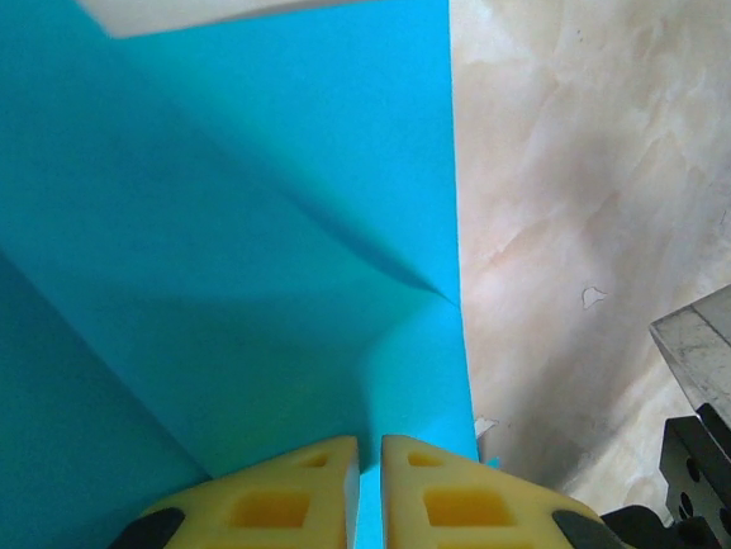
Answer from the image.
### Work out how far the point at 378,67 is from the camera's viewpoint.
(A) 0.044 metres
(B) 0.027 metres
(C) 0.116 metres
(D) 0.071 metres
(D) 0.071 metres

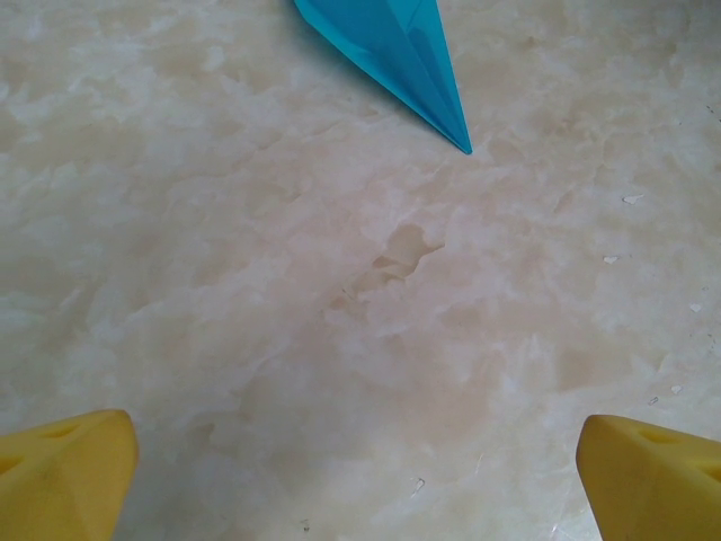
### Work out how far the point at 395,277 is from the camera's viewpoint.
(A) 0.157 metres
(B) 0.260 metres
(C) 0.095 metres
(B) 0.260 metres

